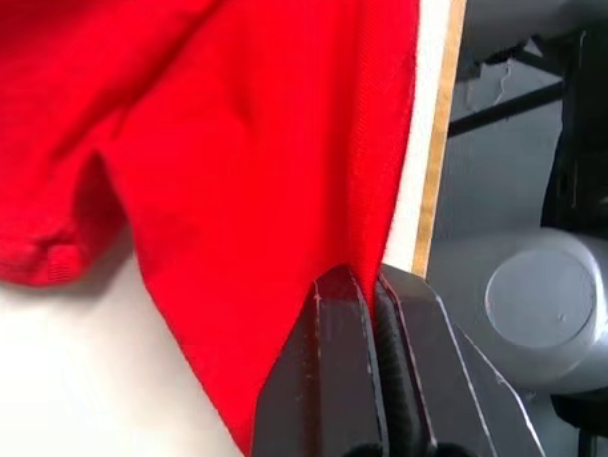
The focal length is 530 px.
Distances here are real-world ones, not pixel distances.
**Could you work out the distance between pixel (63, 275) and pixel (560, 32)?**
about 34.7 cm

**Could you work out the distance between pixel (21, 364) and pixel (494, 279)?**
about 24.7 cm

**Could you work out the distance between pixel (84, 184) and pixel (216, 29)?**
about 5.8 cm

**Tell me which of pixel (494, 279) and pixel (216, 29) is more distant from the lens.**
pixel (494, 279)

